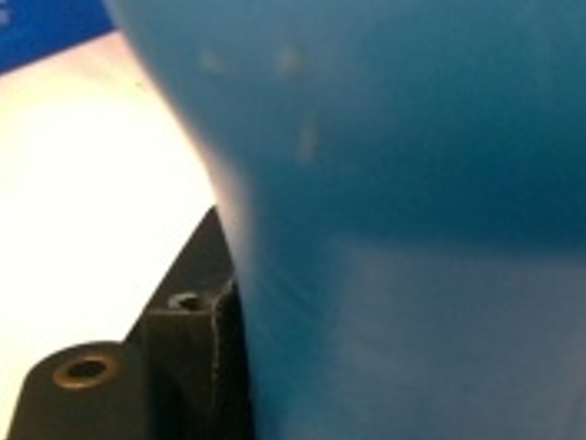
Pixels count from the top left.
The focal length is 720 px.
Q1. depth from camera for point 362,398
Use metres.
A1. approx. 0.063 metres

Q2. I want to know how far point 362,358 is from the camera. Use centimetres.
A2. approx. 6.1 centimetres

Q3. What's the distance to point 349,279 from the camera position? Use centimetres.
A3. approx. 5.6 centimetres

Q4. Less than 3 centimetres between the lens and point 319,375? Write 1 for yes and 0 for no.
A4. 0

